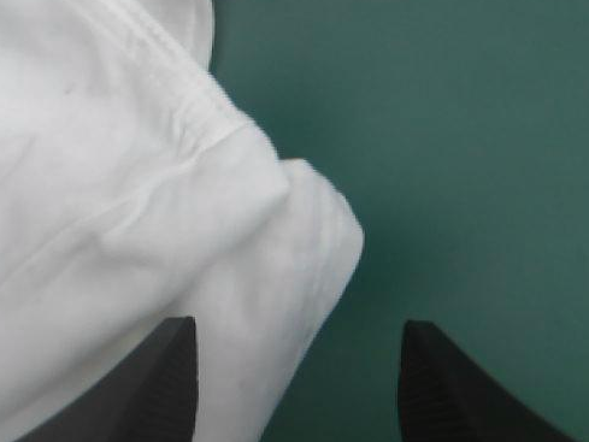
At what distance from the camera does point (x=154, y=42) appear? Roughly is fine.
16 centimeters
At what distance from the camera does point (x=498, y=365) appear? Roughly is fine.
18 centimeters
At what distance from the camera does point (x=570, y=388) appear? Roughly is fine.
17 centimeters
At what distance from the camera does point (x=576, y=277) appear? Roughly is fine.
17 centimeters
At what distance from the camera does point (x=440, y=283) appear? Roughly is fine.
17 centimeters
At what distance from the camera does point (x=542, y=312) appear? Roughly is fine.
17 centimeters
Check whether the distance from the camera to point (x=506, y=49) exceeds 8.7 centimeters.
yes
